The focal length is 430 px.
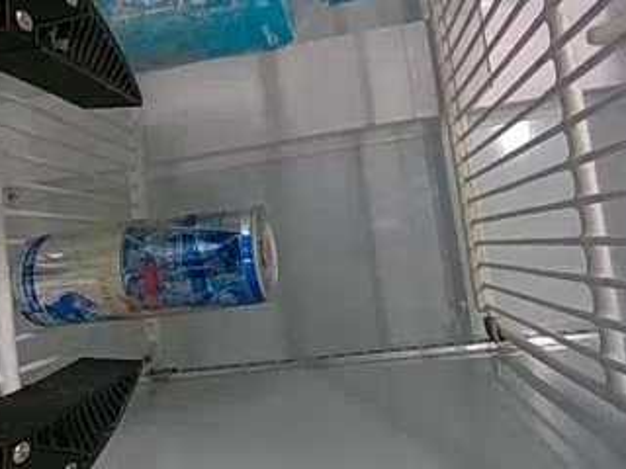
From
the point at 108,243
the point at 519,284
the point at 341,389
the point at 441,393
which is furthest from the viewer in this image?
the point at 519,284

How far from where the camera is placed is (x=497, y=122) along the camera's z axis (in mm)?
357

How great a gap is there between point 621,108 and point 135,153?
1.353 feet

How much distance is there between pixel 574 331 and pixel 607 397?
16.8 cm

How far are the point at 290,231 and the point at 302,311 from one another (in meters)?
0.072

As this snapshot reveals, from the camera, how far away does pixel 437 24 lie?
35.2 cm

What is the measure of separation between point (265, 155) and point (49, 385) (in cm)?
27.0

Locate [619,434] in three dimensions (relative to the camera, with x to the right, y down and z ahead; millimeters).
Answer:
(125, 82, 178)

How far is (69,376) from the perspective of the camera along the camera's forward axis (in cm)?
15.1

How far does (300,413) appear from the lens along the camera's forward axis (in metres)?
0.242

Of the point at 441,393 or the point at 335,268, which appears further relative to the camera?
the point at 335,268

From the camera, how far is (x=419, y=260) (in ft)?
1.222

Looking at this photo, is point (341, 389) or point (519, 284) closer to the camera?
point (341, 389)

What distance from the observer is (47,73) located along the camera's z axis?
0.453ft

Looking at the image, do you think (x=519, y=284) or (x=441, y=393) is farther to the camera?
(x=519, y=284)

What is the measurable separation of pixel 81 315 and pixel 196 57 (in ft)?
0.505

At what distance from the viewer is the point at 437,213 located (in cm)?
37.2

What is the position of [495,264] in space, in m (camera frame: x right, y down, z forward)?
(0.127, 0.021, 0.302)

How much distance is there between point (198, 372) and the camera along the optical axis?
1.154 feet

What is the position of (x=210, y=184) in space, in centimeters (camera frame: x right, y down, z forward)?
(-9.3, -4.5, 38.1)

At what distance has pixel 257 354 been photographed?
1.237 feet

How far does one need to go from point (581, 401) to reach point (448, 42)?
26.9 cm

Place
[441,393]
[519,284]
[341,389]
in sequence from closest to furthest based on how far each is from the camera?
1. [441,393]
2. [341,389]
3. [519,284]
